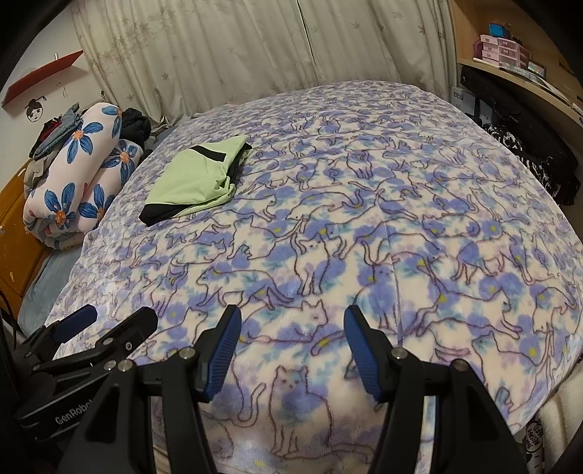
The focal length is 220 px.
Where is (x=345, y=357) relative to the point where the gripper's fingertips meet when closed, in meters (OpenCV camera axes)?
(0.054, 0.075, 0.081)

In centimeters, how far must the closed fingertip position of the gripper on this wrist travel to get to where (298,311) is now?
14.0

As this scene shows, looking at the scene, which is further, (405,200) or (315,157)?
(315,157)

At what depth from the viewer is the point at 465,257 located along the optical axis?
0.253 metres

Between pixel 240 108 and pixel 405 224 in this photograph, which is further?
pixel 240 108

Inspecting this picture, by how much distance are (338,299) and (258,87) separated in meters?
1.417

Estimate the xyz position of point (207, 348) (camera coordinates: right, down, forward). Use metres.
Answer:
(-0.036, 0.042, 0.084)

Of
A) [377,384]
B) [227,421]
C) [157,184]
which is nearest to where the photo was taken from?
[377,384]

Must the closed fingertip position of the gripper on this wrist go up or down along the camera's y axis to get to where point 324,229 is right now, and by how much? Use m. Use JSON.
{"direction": "up", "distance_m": 0.069}

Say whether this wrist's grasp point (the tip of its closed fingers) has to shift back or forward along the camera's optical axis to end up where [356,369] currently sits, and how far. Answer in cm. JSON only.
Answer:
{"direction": "forward", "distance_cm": 6.7}

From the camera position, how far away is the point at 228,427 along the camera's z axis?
0.166m

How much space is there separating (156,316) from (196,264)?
0.797 feet

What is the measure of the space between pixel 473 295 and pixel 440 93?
1293 millimetres

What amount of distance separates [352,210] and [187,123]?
1.289m

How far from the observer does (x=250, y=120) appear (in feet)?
2.593

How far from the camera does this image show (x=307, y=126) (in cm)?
62.4

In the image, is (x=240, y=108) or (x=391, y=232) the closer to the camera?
(x=391, y=232)

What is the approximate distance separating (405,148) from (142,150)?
1.321 meters

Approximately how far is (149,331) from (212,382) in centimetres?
7.9

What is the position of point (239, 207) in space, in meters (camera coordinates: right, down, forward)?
(-0.109, -0.088, 0.439)

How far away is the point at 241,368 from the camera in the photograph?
8.61 inches

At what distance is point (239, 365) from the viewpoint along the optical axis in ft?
0.728

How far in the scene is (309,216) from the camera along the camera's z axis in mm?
375

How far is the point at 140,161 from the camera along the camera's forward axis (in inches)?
35.23

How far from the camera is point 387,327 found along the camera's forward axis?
0.222 meters

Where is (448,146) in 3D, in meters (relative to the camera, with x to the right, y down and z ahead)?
(0.411, -0.273, 0.434)

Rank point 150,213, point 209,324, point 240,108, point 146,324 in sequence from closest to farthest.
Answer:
point 146,324
point 209,324
point 150,213
point 240,108
